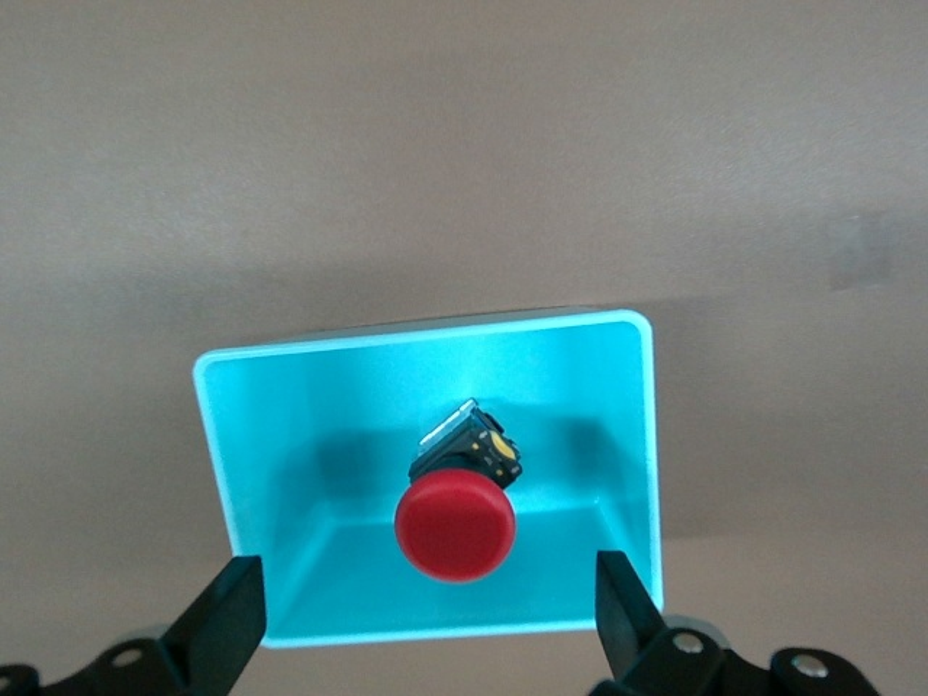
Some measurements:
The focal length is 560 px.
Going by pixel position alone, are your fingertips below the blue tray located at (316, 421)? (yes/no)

Yes

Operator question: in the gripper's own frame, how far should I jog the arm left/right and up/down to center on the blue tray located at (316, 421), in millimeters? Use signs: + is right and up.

[-57, 25]

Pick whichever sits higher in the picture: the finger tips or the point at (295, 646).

The finger tips

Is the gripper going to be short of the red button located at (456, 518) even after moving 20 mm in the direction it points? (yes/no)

No

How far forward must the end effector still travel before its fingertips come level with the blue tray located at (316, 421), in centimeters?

8.8

